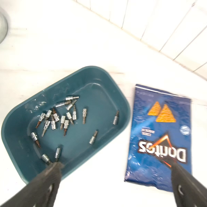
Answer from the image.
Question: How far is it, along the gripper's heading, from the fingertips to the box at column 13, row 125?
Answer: 128 mm

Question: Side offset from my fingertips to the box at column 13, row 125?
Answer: left: 211 mm

